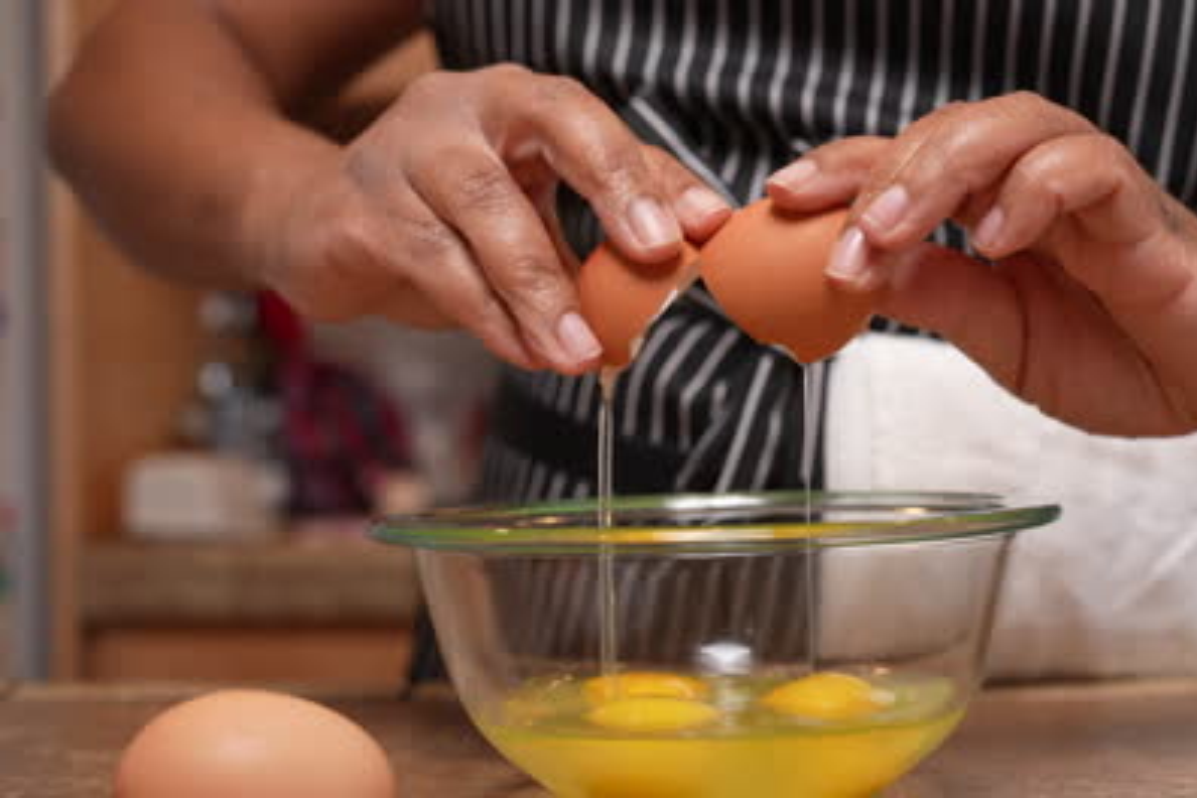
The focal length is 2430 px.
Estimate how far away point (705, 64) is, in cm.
81.8
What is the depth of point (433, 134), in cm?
64.9
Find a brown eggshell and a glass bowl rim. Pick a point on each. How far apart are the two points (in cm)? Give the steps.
Brown eggshell: pixel (784, 279), depth ≈ 61.2 cm
Glass bowl rim: pixel (714, 539), depth ≈ 58.3 cm
Offset across the image ≈ 6.6 cm
Depth offset = 61.2 - 58.3 = 2.9 cm
Distance = √(offset across the image² + depth offset²) = √(6.6² + 2.9²) = 7.2 cm
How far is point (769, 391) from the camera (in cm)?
82.2
